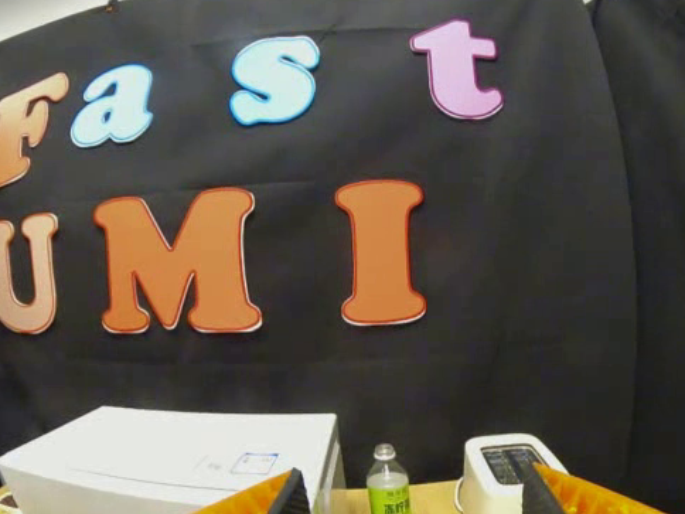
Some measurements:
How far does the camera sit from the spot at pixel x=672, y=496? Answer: 66.5 centimeters from the camera.
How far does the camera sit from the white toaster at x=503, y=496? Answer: 48.3 centimeters from the camera.
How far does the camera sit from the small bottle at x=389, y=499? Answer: 56.7 centimeters from the camera.
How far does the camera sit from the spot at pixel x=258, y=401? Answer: 88.7 centimeters from the camera.
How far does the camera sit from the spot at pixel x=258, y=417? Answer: 67.2 centimeters from the camera.
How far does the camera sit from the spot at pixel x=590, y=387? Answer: 86.2 centimeters from the camera.
